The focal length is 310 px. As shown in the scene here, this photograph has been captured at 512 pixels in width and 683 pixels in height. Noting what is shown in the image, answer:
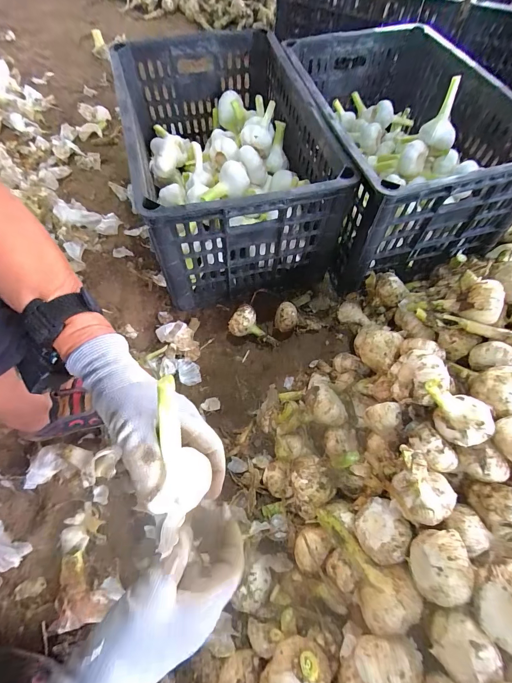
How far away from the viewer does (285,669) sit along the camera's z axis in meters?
0.280

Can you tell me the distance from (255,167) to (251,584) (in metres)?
0.614

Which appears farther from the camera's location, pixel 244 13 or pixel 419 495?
pixel 244 13

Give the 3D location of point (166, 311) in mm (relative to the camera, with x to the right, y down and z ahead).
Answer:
(-166, -56, 575)

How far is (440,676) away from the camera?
245mm

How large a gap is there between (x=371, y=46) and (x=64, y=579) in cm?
102.7

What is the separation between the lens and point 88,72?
40.22 inches

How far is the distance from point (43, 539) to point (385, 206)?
640mm

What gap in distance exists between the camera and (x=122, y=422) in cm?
22.8

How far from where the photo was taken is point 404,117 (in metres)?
0.667

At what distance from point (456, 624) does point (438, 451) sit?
13.2 cm

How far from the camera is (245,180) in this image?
0.532 meters

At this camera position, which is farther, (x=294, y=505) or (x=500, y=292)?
(x=294, y=505)

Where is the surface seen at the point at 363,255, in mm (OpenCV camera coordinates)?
(168, -134, 481)

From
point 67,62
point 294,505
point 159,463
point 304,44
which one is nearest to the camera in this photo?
point 159,463

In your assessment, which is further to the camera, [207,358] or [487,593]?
[207,358]

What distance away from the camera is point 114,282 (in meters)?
0.614

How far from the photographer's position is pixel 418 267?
0.579 m

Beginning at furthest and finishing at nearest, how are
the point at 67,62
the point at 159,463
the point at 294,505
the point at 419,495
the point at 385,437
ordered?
the point at 67,62 > the point at 294,505 > the point at 385,437 > the point at 419,495 > the point at 159,463

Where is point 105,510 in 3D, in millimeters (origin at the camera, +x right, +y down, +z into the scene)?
(-209, 236, 429)

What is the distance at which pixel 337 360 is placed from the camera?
492mm

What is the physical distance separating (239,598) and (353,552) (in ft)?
0.483

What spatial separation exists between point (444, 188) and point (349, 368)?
27.2 cm
